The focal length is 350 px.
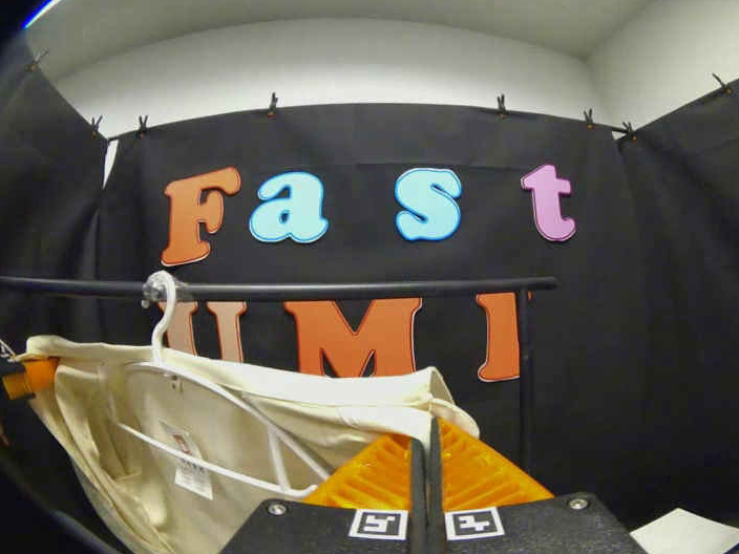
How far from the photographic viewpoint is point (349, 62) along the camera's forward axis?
4.162 ft

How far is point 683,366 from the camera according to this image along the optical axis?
0.722m

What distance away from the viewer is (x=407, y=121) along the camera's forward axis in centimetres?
102.0

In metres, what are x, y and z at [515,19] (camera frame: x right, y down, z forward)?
(0.873, -1.959, 1.423)

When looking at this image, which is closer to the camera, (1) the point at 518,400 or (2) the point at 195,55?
(1) the point at 518,400

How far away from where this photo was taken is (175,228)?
0.949 meters

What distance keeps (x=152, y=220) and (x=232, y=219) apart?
13.20 inches

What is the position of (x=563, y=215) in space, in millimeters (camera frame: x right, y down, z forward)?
(620, -225, 936)

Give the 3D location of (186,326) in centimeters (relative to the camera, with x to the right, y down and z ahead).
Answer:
(-56.5, 17.3, 90.5)

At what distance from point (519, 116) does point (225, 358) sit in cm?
135.8

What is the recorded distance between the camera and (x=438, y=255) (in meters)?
0.908

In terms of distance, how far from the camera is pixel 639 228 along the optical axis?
0.962m

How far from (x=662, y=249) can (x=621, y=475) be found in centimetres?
98.6

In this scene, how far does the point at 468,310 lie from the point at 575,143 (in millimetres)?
866

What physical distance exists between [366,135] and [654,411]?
150.5 cm

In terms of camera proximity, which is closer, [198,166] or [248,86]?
[198,166]

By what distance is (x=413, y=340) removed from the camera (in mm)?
862

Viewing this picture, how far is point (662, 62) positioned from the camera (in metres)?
0.952

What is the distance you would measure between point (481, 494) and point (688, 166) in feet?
4.607

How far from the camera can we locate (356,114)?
40.52 inches

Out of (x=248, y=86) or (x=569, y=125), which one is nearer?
(x=569, y=125)
